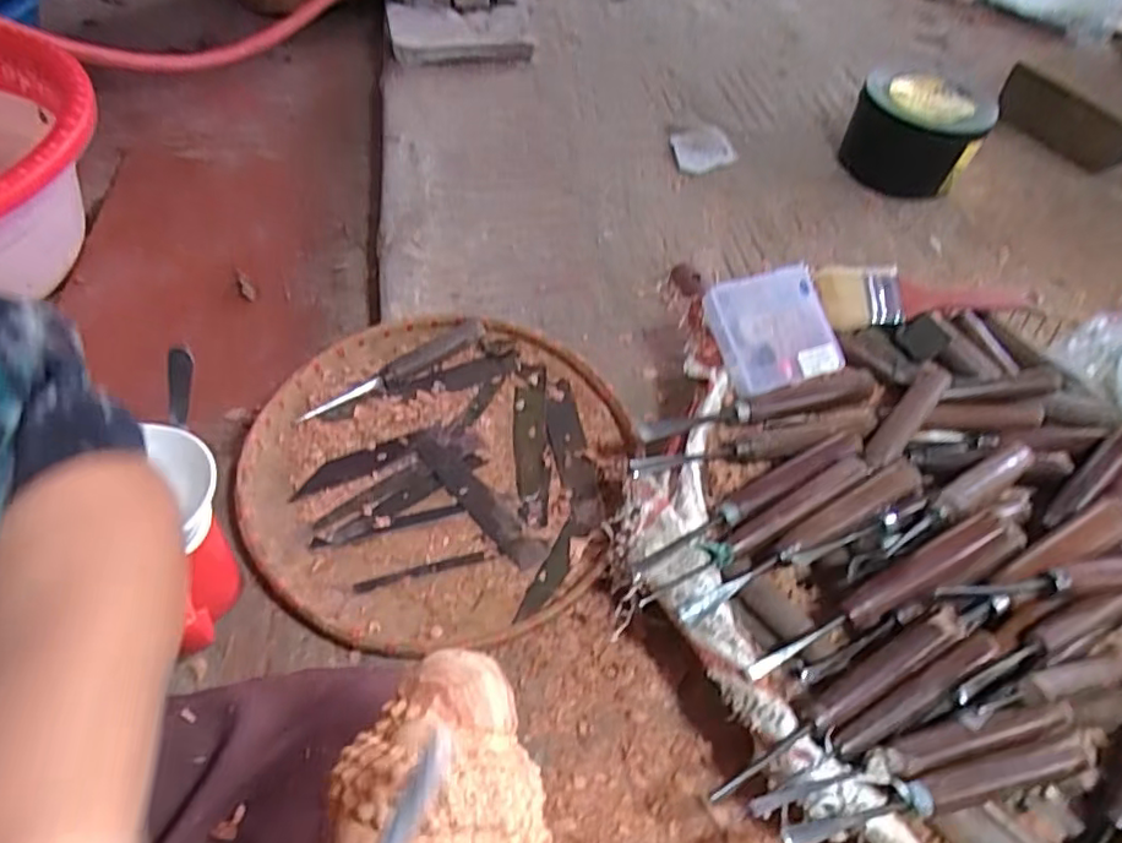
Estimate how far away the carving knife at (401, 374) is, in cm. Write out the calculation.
Edge pixels: (302, 422), (481, 322)
Actual span parallel to the image plane ≈ 17.6 cm
Apparent span = √((481 - 302)² + (422 - 322)²) = 205 px
Focal length ≈ 710 px
Distance from the camera = focal length × actual span / apparent span = 710 × 17.6 / 205 = 61.0 cm
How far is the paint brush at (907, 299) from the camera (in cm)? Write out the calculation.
Edge pixels: (820, 300), (1033, 300)
Actual span parallel to the image plane ≈ 17.8 cm
Apparent span = 1033 - 820 = 213 px
Distance from the camera = focal length × actual span / apparent span = 710 × 17.8 / 213 = 59.3 cm
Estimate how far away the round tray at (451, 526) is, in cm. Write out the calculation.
Edge pixels: (232, 487), (620, 487)
Actual span parallel to the image plane ≈ 30.3 cm
Apparent span = 620 - 232 = 388 px
Distance from the camera = focal length × actual span / apparent span = 710 × 30.3 / 388 = 55.4 cm
